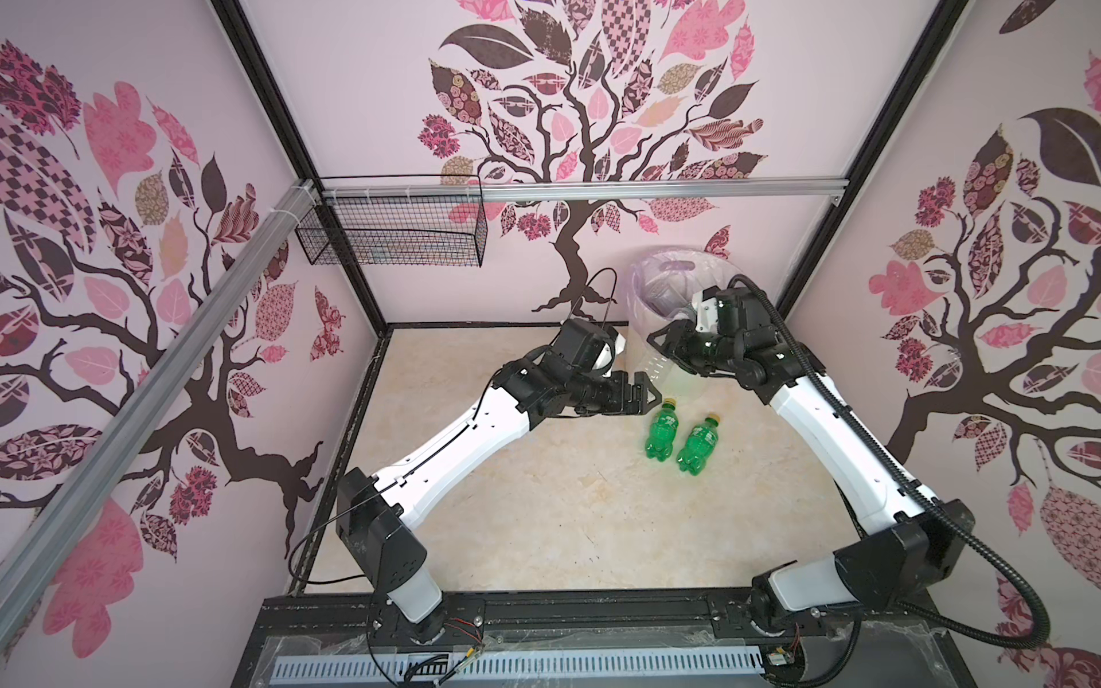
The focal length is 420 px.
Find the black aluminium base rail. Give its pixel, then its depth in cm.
(919, 626), 74.1 cm
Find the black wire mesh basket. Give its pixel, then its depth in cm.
(429, 214), 95.0 cm
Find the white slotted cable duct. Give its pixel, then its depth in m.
(555, 664), 0.711 m
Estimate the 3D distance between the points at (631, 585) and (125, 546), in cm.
76.5
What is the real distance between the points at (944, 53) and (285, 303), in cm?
131.9
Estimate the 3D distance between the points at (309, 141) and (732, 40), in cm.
84.8
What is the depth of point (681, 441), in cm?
98.2
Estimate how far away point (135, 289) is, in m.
0.55
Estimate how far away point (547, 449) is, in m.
0.98
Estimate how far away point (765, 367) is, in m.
0.53
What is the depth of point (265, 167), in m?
0.81
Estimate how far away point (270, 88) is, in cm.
76.2
